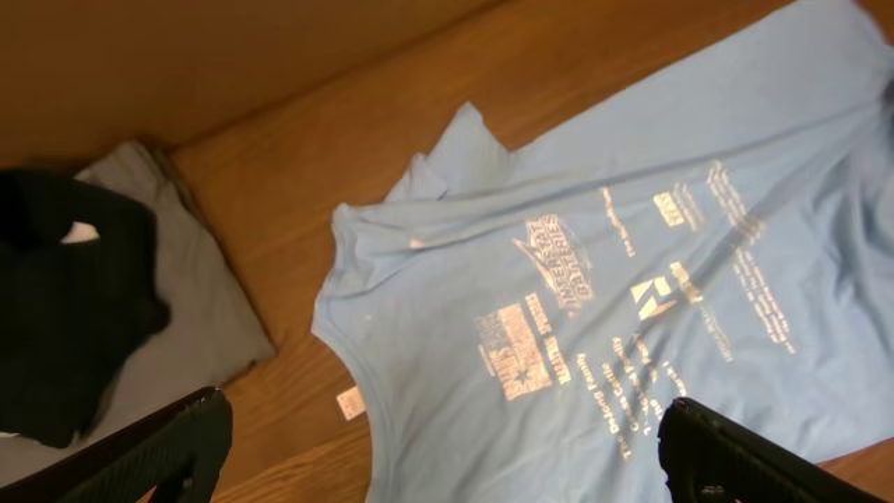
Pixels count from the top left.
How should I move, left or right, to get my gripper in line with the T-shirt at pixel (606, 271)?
Looks like right.
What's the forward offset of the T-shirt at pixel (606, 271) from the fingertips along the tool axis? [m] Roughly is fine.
I'd say 0.36 m.
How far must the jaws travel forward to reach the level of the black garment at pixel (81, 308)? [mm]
Something like 256 mm.
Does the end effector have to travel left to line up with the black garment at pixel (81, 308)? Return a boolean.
True
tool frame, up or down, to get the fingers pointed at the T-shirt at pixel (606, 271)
For pointing at the T-shirt at pixel (606, 271), the required vertical shift in the gripper's frame is down.
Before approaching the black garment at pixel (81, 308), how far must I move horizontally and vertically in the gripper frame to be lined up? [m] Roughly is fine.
Go 0.32 m to the left and 0.14 m down.
